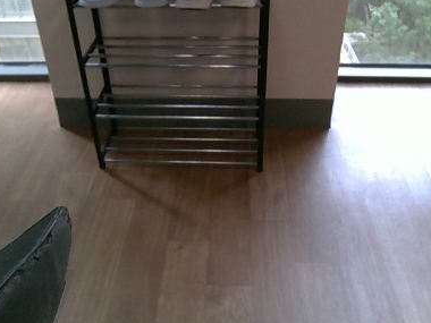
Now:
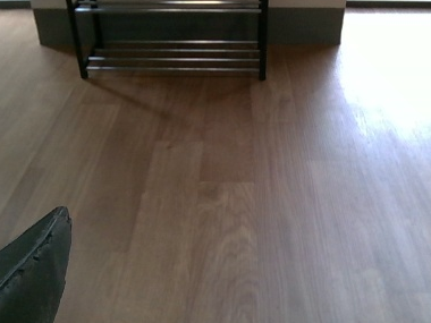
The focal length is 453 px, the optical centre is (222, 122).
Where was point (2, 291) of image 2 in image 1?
on the gripper
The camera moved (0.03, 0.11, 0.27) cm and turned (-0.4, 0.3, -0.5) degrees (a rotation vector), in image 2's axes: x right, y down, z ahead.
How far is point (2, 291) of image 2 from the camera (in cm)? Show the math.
Same point in image 1: it moves with the camera, so can't triangulate
Estimated depth: about 7.2 cm
